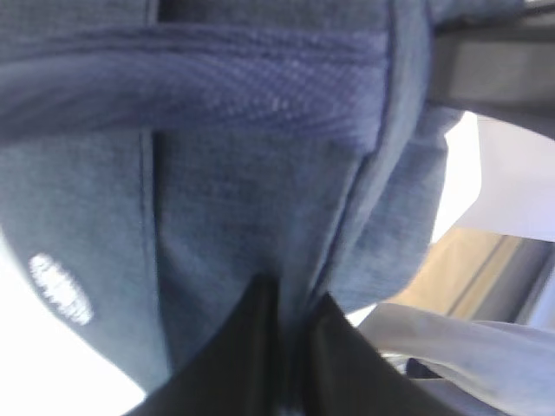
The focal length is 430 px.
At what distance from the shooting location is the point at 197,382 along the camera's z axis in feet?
0.229

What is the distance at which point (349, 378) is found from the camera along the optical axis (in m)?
0.071

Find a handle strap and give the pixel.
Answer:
(218, 87)

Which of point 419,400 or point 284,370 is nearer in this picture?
point 419,400

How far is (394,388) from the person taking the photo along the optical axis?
0.068 meters

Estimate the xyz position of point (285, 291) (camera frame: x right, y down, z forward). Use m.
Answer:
(0.002, 0.024, 0.104)

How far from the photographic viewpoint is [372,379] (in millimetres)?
70

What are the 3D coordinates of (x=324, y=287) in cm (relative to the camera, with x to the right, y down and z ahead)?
(1.1, 2.2, 10.0)

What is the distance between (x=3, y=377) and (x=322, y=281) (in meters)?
0.237

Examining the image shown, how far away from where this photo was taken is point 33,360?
10.00 inches

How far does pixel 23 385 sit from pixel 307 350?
24.3cm

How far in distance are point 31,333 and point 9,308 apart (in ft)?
0.067

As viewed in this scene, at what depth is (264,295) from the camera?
102 mm

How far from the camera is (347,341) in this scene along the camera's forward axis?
8.3 cm

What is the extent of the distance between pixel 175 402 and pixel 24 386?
0.808 feet

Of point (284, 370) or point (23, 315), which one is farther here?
point (23, 315)

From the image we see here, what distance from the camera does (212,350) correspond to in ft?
0.263
